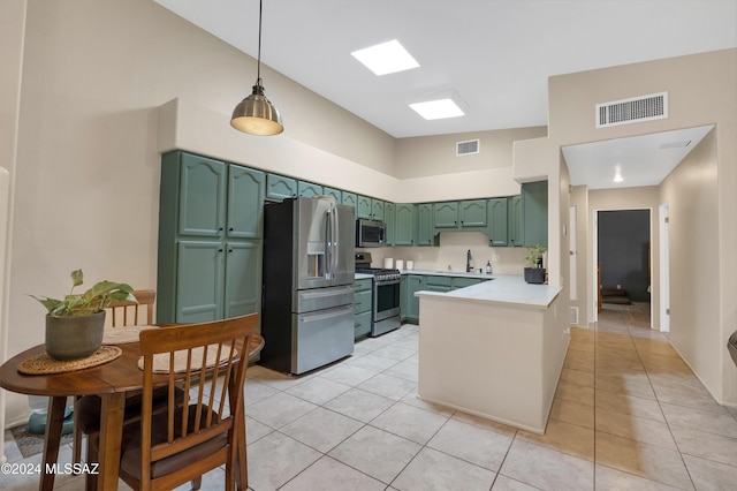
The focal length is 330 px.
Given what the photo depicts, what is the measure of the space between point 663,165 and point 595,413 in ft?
11.5

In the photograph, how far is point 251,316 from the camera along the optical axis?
1.40 meters

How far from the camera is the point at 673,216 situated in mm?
4453

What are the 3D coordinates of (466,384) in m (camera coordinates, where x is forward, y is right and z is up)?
(2.57, 0.76, -1.08)

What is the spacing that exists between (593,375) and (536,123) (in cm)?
365

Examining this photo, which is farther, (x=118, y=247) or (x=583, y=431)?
(x=118, y=247)

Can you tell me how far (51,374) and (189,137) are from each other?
217 centimetres

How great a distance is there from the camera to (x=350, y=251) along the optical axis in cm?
393

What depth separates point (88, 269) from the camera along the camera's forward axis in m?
2.60

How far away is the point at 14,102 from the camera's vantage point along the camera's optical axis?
195cm

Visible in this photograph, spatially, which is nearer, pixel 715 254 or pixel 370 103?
pixel 715 254

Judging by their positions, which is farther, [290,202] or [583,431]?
[290,202]

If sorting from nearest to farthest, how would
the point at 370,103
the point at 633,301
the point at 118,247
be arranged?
the point at 118,247, the point at 370,103, the point at 633,301

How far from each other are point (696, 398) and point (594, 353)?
4.03 ft

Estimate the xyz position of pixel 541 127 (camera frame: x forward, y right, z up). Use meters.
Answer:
(5.15, 2.70, 1.84)

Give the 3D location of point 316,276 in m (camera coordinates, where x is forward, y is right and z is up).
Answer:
(3.49, -0.55, -0.32)

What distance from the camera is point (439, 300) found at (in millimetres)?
2705

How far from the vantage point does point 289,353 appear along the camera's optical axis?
3.30 meters

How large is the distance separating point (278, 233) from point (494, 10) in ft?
9.23

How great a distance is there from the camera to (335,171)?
4.46m

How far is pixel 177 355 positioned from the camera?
1.53m

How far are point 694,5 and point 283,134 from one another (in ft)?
13.0

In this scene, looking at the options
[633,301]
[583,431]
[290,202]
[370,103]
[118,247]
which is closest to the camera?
[583,431]
